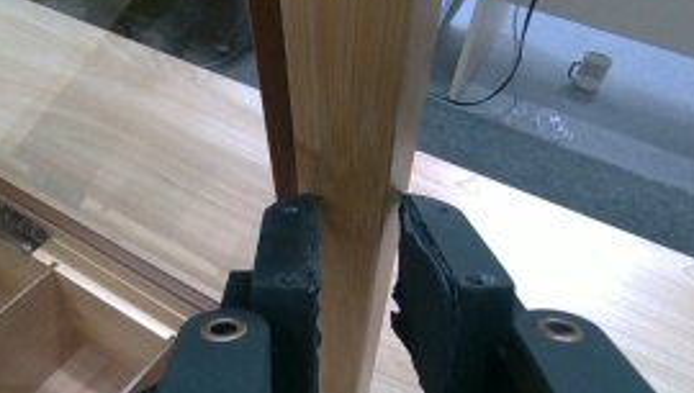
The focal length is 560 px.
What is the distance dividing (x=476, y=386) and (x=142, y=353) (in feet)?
0.68

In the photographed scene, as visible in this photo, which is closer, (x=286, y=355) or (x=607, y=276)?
(x=286, y=355)

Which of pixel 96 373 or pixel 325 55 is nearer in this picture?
pixel 325 55

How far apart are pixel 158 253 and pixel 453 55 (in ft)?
5.87

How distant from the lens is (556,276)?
379 mm

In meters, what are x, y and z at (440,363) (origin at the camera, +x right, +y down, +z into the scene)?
(0.013, 0.024, 0.080)

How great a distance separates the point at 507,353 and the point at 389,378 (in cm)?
24.7

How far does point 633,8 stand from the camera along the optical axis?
1386 millimetres

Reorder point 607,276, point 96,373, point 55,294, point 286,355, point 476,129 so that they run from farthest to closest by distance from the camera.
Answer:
point 476,129
point 607,276
point 96,373
point 55,294
point 286,355

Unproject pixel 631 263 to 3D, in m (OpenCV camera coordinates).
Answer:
(0.195, 0.046, 0.397)

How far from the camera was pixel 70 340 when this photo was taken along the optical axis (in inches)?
10.89

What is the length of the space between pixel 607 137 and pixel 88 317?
1707 millimetres

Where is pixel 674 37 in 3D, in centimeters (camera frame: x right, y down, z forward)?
(78.4, -38.3, 139.6)

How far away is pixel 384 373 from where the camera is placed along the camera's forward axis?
0.31 metres

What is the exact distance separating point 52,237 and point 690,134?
1.92 meters

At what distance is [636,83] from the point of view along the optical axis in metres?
1.94

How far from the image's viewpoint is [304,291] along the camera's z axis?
2.86 inches

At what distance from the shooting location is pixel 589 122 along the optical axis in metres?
1.74

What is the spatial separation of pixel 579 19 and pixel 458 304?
5.103 ft

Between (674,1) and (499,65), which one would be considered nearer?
(674,1)

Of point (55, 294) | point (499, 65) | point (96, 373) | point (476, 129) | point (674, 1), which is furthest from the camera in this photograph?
point (499, 65)

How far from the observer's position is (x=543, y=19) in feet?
7.28

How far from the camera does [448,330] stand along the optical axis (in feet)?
0.26
